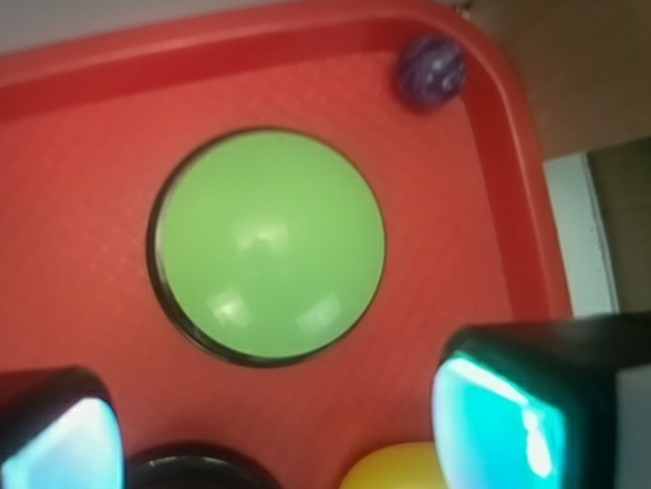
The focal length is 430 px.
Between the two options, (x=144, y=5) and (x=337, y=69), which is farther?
(x=337, y=69)

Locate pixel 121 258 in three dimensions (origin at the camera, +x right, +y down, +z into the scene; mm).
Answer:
(-72, 5, 146)

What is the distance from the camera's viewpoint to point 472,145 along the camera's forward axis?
0.590ft

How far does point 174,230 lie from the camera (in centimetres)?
12.3

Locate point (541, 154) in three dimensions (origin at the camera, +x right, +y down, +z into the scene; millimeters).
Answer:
(85, -35, 172)

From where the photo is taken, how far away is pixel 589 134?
0.151 m

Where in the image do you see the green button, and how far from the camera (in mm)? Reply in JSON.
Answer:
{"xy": [268, 245], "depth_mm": 127}

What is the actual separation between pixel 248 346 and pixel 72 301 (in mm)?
68

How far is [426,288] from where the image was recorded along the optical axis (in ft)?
0.577

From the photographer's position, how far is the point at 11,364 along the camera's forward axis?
13.6 cm

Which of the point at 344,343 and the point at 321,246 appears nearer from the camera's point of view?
the point at 321,246

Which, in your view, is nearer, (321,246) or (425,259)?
(321,246)

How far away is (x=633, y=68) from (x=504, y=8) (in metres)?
0.057

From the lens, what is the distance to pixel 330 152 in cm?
13.4

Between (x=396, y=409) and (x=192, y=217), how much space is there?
0.365ft

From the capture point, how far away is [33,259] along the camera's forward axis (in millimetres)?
138

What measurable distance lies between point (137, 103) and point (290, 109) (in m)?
0.056

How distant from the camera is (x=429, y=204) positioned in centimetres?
17.6
